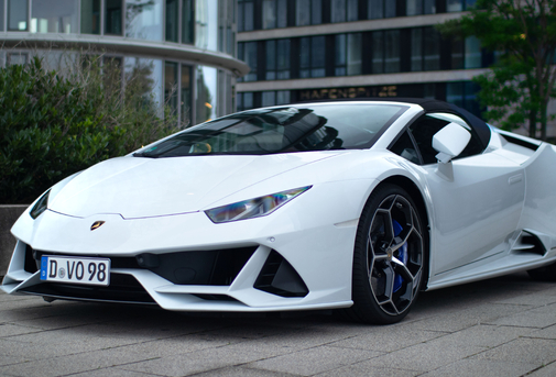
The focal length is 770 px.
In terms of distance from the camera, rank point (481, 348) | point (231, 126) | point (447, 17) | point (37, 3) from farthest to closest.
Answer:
point (447, 17) → point (37, 3) → point (231, 126) → point (481, 348)

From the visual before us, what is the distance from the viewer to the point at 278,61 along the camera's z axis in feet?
151

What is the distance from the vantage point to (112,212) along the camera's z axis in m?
3.84

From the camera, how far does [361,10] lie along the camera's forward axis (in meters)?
43.4

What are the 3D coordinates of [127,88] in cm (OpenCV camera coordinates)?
(-218, -145, 1100)

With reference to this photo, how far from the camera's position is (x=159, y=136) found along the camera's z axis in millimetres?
8835

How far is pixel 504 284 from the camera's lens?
19.7ft

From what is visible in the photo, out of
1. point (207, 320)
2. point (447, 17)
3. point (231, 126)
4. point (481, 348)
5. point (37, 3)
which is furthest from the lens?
point (447, 17)

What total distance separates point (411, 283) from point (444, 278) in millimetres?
439

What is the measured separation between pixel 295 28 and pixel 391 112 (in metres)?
41.8

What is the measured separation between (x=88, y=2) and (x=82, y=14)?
36cm

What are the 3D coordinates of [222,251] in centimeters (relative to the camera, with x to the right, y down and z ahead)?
(-26, 29, 359)

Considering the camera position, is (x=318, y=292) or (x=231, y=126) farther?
(x=231, y=126)

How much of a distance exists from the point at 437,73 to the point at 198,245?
39.3 meters

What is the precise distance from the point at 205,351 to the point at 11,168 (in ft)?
11.1

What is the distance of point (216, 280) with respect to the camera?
357cm

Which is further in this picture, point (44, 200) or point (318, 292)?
point (44, 200)

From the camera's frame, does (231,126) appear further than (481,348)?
Yes

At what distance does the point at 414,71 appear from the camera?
41727mm

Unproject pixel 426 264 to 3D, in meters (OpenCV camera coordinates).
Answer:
(0.84, 0.43, 4.38)

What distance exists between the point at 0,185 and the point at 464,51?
37.3 metres

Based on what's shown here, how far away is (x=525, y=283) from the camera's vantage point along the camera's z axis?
19.9ft

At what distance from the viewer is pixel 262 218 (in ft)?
11.7
